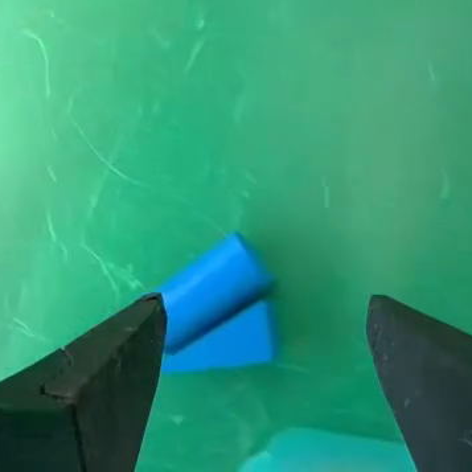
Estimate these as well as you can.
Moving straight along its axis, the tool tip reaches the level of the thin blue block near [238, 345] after 0.069m.
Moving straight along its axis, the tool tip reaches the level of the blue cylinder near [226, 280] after 0.080m.
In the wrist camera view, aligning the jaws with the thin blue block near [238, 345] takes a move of 0.006m left and 0.057m down.
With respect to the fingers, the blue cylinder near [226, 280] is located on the left.
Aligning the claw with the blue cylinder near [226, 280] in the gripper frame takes 0.011m left and 0.029m down.
